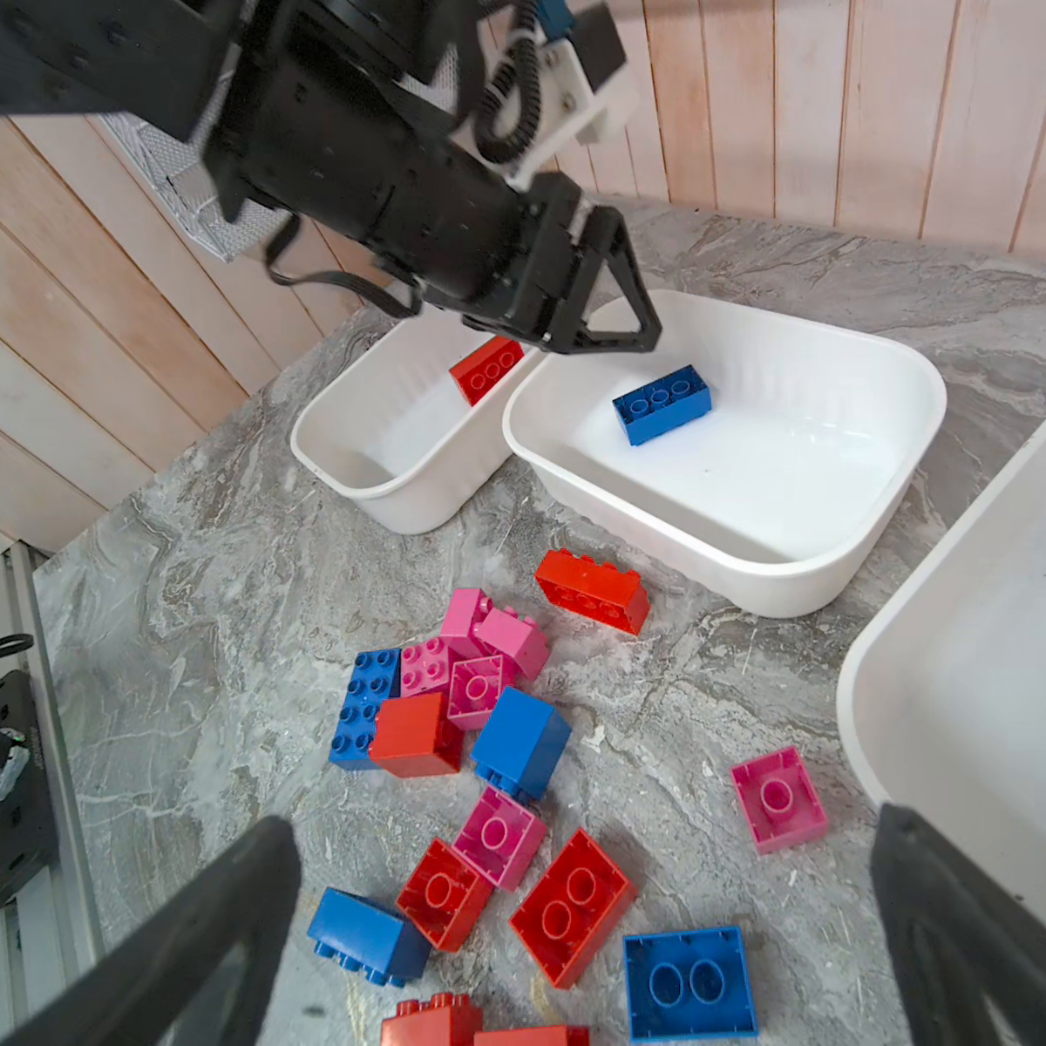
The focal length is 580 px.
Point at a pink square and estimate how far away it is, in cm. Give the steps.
Pixel: (787, 818)
Edge pixels: (744, 813), (813, 789)
Size in the image = sqrt((813 - 744)^2 + (813 - 789)^2) = 73 px
True size ≈ 3.2 cm
Distance from the camera = focal length * true size / size in the image = 580 * 3.2 / 73 = 25.4 cm
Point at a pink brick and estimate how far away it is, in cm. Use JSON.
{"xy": [485, 677], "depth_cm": 34.2}
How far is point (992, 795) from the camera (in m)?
0.244
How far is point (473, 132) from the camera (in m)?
0.267
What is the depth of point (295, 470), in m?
0.555
